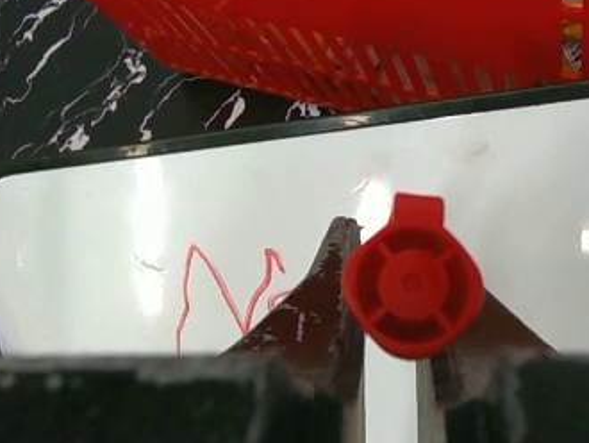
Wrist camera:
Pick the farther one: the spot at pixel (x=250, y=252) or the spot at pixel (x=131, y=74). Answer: the spot at pixel (x=131, y=74)
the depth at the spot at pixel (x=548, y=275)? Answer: approximately 0.202 m
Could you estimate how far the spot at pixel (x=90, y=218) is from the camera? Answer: approximately 0.259 m
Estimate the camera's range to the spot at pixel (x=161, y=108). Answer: approximately 0.534 m
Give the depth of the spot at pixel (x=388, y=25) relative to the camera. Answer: approximately 0.322 m
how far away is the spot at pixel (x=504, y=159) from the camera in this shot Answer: approximately 0.205 m
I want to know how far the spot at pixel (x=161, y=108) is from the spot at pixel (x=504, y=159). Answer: approximately 0.372 m
